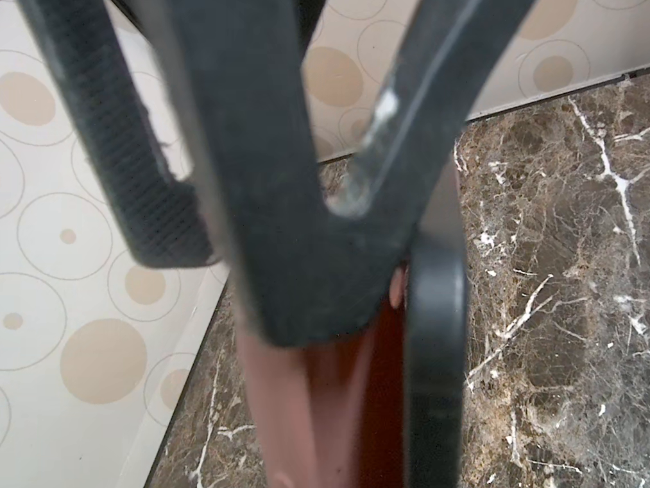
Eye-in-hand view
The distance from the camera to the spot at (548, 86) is 61.5 centimetres.
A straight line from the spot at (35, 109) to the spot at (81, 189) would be 9.8 centimetres long.
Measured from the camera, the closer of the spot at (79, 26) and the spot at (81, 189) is the spot at (79, 26).
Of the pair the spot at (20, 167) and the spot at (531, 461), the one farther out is the spot at (20, 167).
